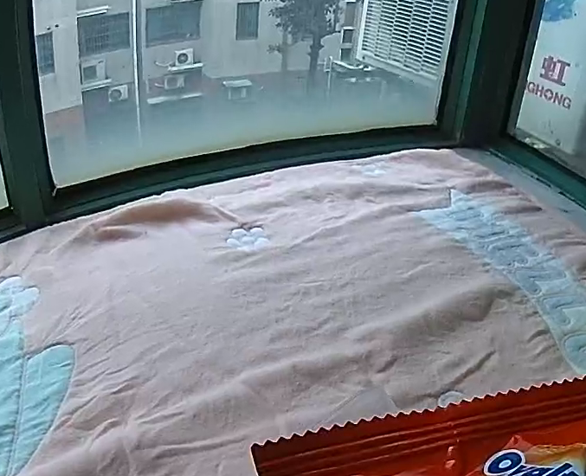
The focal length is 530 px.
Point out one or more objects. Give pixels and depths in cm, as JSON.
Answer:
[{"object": "pink blanket", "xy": [138, 335], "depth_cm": 39.9}]

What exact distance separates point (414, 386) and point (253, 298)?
0.156 meters

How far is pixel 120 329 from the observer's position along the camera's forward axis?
0.407 metres

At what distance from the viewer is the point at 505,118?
78.2 centimetres

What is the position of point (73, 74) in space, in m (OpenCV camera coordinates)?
(-0.253, -0.199, 0.557)

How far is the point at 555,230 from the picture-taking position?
1.813 ft

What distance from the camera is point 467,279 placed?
0.454 meters

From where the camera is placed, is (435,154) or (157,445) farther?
(435,154)

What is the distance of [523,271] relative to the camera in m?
0.477

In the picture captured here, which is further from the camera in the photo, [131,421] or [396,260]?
[396,260]

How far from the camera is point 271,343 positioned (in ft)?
1.270

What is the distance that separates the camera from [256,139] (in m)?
0.706

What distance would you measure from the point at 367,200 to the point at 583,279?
24.8 centimetres

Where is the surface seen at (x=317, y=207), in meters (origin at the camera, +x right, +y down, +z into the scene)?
(0.025, -0.033, 0.577)

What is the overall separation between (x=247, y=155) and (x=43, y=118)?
0.869 ft

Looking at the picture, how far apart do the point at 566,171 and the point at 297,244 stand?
0.429 metres

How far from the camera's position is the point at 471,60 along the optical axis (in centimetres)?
72.9

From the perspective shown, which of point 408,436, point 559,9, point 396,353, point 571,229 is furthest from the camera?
point 559,9
